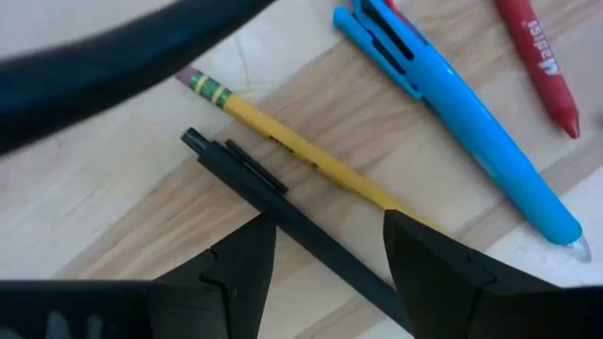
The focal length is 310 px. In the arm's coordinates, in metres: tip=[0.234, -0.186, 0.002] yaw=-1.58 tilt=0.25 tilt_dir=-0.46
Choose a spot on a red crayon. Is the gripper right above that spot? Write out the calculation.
Red crayon: at (549, 79)
Spot straight below the gripper: (325, 215)
Offset right in the image ≈ 0.088 m
Offset up in the image ≈ 0.054 m
Image right, in the arm's axes = (cos(yaw), sin(yaw)) = (cos(-1.58), sin(-1.58)) = (-0.009, -1.000)
Image up, in the arm's axes = (-sin(yaw), cos(yaw)) = (1.000, -0.009)
Move = offset right * image right + offset up * image up = 0.088 * (-0.009, -1.000) + 0.054 * (1.000, -0.009) = (0.053, -0.088) m
New position = tip + move = (0.234, -0.186) + (0.053, -0.088) = (0.287, -0.274) m
Distance to move = sqrt(0.053^2 + (-0.088)^2) = 0.103 m
Lined up (within 0.02 m)? 0.103 >= 0.02, so no
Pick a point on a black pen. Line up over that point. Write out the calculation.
Black pen: at (229, 163)
Spot straight below the gripper: (325, 215)
Offset right in the image ≈ -0.036 m
Offset up in the image ≈ 0.022 m
Image right, in the arm's axes = (cos(yaw), sin(yaw)) = (cos(-1.58), sin(-1.58)) = (-0.009, -1.000)
Image up, in the arm's axes = (-sin(yaw), cos(yaw)) = (1.000, -0.009)
Move = offset right * image right + offset up * image up = -0.036 * (-0.009, -1.000) + 0.022 * (1.000, -0.009) = (0.022, 0.036) m
New position = tip + move = (0.234, -0.186) + (0.022, 0.036) = (0.256, -0.150) m
Distance to move = sqrt(0.022^2 + 0.036^2) = 0.042 m
Lined up before the move (within 0.02 m)? 0.042 >= 0.02, so no
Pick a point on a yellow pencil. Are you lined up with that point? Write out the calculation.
Yellow pencil: at (191, 76)
Spot straight below the gripper: (325, 215)
Offset right in the image ≈ -0.049 m
Offset up in the image ≈ 0.054 m
Image right, in the arm's axes = (cos(yaw), sin(yaw)) = (cos(-1.58), sin(-1.58)) = (-0.009, -1.000)
Image up, in the arm's axes = (-sin(yaw), cos(yaw)) = (1.000, -0.009)
Move = offset right * image right + offset up * image up = -0.049 * (-0.009, -1.000) + 0.054 * (1.000, -0.009) = (0.054, 0.049) m
New position = tip + move = (0.234, -0.186) + (0.054, 0.049) = (0.288, -0.137) m
Distance to move = sqrt(0.054^2 + 0.049^2) = 0.073 m
Lined up (within 0.02 m)? 0.073 >= 0.02, so no
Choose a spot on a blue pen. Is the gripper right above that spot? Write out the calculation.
Blue pen: at (397, 46)
Spot straight below the gripper: (325, 215)
Offset right in the image ≈ 0.024 m
Offset up in the image ≈ 0.063 m
Image right, in the arm's axes = (cos(yaw), sin(yaw)) = (cos(-1.58), sin(-1.58)) = (-0.009, -1.000)
Image up, in the arm's axes = (-sin(yaw), cos(yaw)) = (1.000, -0.009)
Move = offset right * image right + offset up * image up = 0.024 * (-0.009, -1.000) + 0.063 * (1.000, -0.009) = (0.063, -0.025) m
New position = tip + move = (0.234, -0.186) + (0.063, -0.025) = (0.297, -0.211) m
Distance to move = sqrt(0.063^2 + (-0.025)^2) = 0.068 m
Lined up (within 0.02 m)? 0.068 >= 0.02, so no
